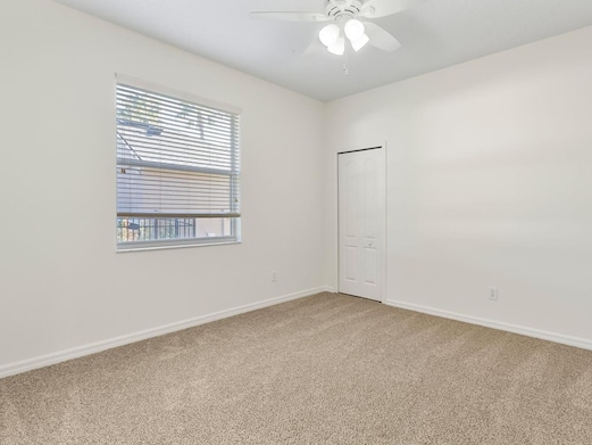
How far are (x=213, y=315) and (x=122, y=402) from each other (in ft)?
4.93

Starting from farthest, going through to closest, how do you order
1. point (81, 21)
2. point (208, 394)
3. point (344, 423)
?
point (81, 21), point (208, 394), point (344, 423)

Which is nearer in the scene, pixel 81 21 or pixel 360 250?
pixel 81 21

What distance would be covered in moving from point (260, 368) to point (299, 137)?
2.94 metres

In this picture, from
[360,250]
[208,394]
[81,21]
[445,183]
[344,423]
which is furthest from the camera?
[360,250]

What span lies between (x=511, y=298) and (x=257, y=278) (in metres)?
2.65

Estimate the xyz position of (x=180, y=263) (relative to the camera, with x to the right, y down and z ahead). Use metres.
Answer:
(-1.12, 0.39, 3.31)

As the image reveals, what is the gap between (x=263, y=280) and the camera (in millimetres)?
4034

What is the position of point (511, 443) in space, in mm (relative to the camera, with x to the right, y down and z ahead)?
(1059, 1079, 1615)

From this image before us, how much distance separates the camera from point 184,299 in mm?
3346

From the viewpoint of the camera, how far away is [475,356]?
2596mm

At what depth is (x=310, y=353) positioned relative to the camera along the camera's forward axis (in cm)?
272

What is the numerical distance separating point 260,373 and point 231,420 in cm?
54

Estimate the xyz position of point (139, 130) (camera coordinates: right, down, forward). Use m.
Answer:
(-1.39, -0.82, 3.04)

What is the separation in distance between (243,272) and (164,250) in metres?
0.95

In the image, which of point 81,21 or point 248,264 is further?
point 248,264

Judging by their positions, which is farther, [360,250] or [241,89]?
[360,250]

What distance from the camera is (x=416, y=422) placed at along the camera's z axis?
70.7 inches

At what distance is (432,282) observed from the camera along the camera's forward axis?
12.1 ft

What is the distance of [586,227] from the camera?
270cm

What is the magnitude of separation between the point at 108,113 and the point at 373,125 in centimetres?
287

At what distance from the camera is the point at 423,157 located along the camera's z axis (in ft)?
12.2

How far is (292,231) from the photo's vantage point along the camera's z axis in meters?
4.37
